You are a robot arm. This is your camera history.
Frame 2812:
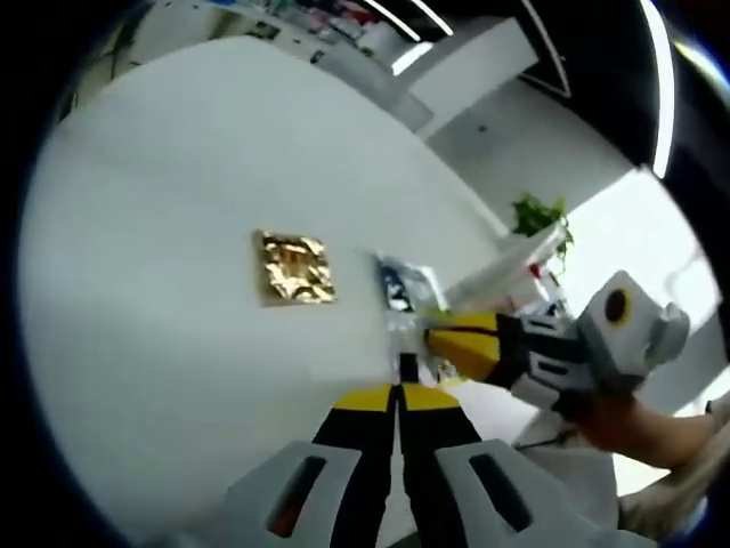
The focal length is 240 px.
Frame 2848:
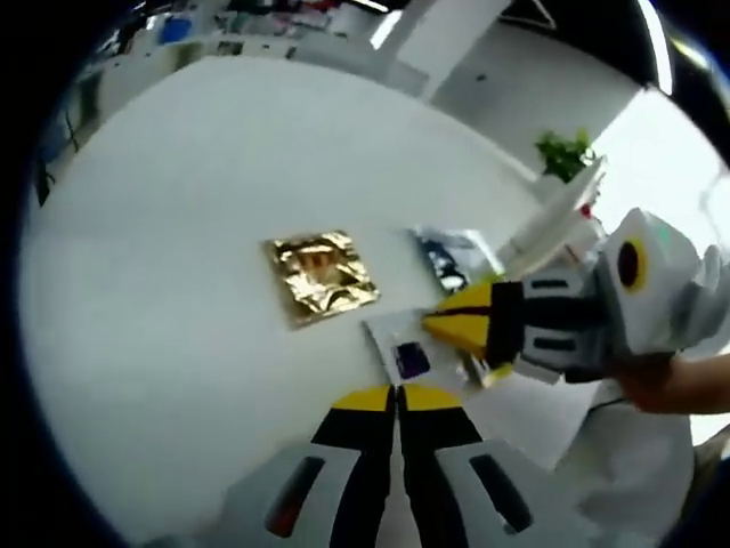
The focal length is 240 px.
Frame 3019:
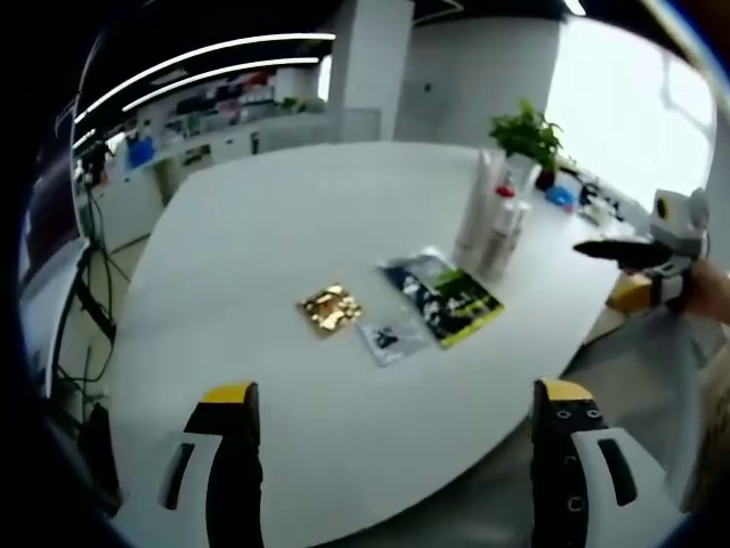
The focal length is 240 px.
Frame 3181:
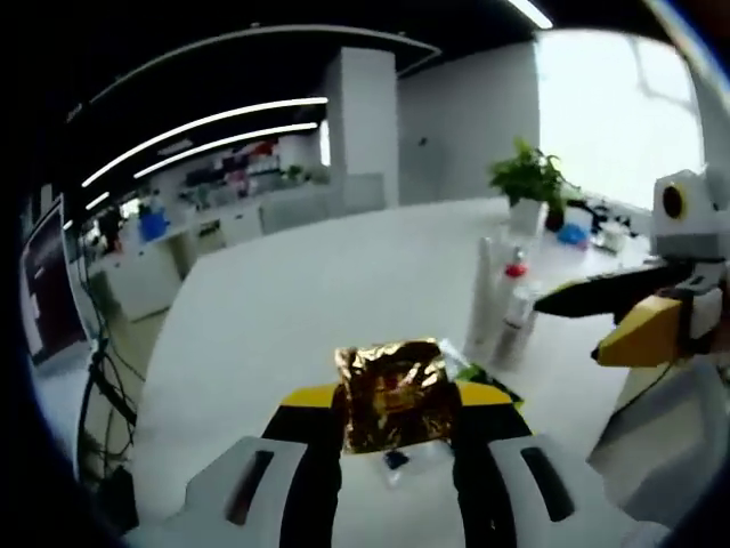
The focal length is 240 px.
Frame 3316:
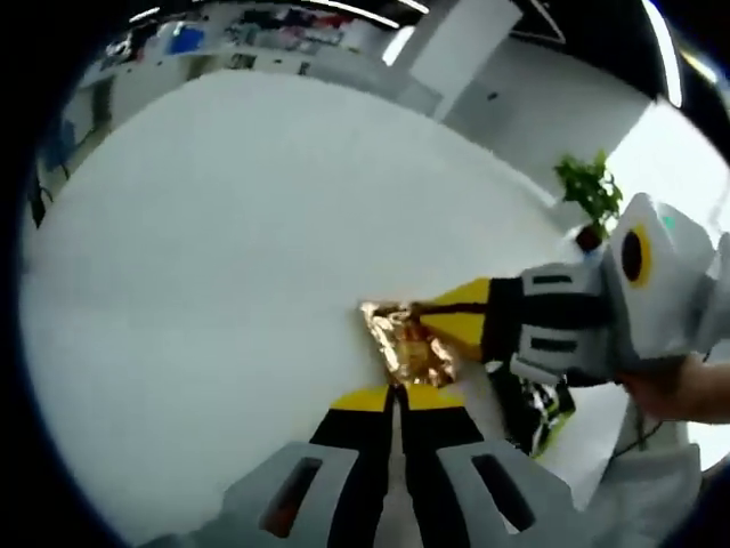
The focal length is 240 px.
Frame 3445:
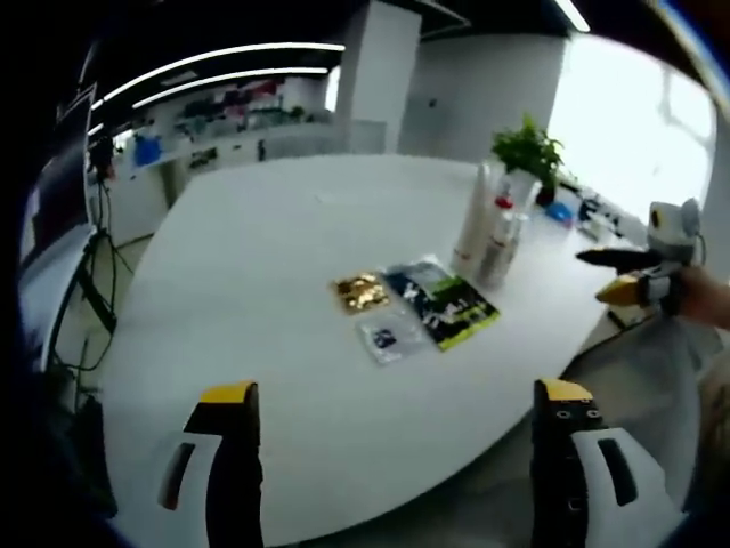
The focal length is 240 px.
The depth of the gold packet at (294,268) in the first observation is 0.179 m.
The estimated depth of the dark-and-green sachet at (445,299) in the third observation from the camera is 0.311 m.
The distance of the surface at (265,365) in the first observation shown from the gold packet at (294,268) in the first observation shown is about 0.080 m.
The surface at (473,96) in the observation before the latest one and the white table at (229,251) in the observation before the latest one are 3.421 m apart.
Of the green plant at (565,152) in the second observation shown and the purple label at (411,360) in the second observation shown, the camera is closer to the purple label.
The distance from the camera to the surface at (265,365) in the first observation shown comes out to 0.126 m.
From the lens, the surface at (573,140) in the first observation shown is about 1.774 m away.
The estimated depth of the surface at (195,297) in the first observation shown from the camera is 0.111 m.
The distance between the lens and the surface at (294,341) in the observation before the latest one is 0.120 m.
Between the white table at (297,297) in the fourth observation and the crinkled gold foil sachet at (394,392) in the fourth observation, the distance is 0.443 m.
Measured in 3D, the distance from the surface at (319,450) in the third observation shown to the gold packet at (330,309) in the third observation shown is 0.163 m.
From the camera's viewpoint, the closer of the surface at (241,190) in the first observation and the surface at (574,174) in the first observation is the surface at (241,190) in the first observation.
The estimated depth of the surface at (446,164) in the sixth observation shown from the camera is 1.194 m.
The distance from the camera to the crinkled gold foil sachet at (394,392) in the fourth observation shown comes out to 0.115 m.
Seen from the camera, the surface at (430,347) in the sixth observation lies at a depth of 0.268 m.
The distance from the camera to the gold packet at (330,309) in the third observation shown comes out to 0.284 m.
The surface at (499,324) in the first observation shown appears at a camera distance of 0.158 m.
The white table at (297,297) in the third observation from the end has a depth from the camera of 0.508 m.
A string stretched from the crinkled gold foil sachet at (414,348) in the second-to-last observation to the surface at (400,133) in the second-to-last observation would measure 0.488 m.
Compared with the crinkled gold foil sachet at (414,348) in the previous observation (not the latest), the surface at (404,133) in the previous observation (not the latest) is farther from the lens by 0.334 m.
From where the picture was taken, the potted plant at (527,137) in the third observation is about 0.761 m away.
